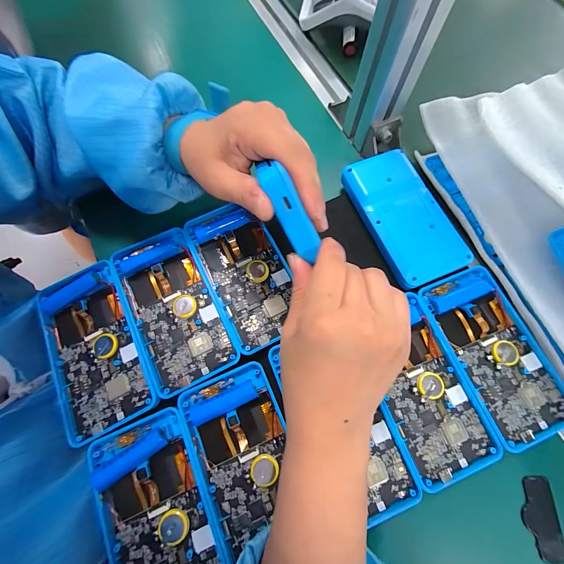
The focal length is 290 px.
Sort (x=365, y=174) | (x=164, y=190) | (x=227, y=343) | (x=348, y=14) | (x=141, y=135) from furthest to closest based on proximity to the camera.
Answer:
(x=348, y=14)
(x=365, y=174)
(x=227, y=343)
(x=164, y=190)
(x=141, y=135)

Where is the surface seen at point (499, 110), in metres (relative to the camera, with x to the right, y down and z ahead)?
(0.204, -0.161, 0.270)

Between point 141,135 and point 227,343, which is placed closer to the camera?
point 141,135

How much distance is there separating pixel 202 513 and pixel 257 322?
141 mm

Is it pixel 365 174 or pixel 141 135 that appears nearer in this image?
pixel 141 135

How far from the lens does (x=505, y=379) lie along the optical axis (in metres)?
0.234

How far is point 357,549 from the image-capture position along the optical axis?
0.151 m

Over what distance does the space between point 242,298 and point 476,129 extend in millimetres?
306

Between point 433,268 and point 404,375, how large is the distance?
98mm

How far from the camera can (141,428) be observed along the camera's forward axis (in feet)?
0.735

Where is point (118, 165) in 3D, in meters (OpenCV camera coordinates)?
(-0.122, -0.087, 0.214)

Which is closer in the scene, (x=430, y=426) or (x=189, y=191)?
(x=430, y=426)

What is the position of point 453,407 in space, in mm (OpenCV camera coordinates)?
(135, 99, 228)

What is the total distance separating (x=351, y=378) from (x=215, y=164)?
0.508 feet

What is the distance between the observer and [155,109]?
0.193 meters

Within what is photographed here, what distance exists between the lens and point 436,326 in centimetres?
24.6

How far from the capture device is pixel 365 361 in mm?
150

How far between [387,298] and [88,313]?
243 mm

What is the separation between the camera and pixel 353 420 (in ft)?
0.521

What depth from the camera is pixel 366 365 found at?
0.152 metres

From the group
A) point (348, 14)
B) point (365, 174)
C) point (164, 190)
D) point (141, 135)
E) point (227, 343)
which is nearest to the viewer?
point (141, 135)

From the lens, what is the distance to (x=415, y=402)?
0.755 ft

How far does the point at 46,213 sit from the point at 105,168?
0.485 ft
